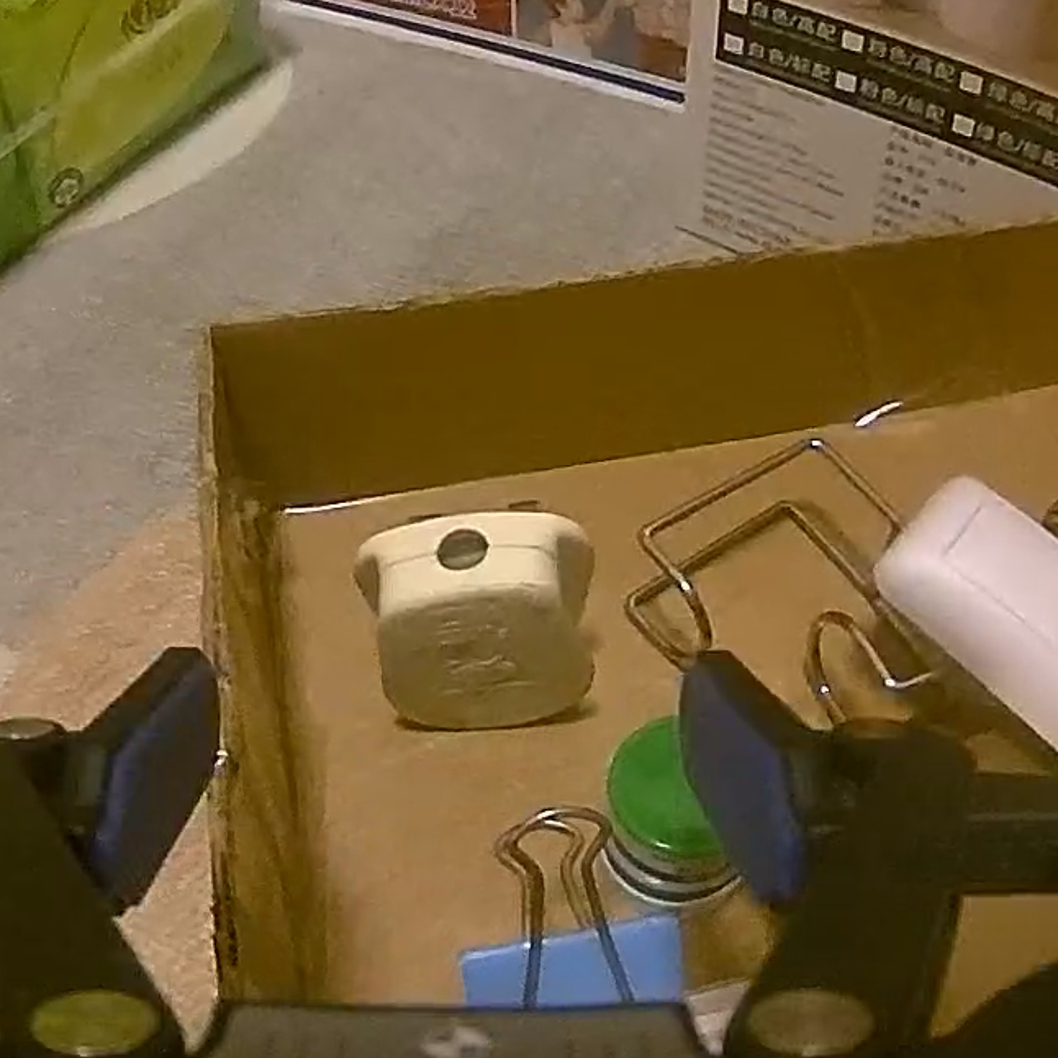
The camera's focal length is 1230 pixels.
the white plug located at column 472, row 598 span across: 3.9 centimetres
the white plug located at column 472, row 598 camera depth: 22.4 centimetres
